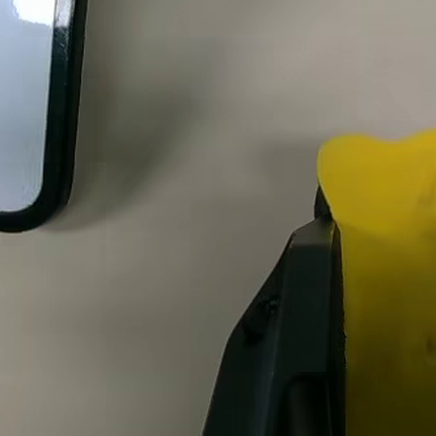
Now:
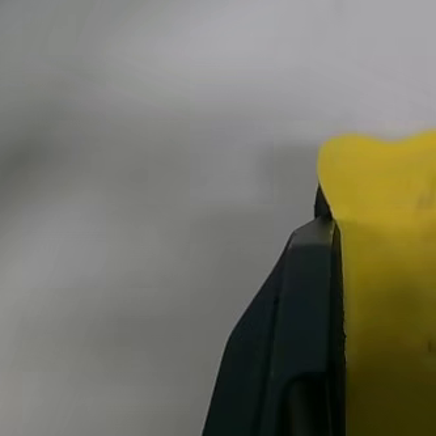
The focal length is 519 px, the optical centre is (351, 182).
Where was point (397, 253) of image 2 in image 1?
moved
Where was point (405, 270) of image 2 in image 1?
moved
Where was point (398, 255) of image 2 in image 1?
moved
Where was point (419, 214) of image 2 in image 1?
moved
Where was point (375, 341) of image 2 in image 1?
moved
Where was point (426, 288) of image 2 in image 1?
moved
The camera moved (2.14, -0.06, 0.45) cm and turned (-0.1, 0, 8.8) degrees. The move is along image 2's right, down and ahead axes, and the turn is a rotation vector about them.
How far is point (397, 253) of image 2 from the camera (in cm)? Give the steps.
Match in image 1: it moved, so can't triangulate
Estimated depth ≈ 9.2 cm
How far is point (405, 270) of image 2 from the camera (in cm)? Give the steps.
Match in image 1: it moved, so can't triangulate
Estimated depth ≈ 9.0 cm
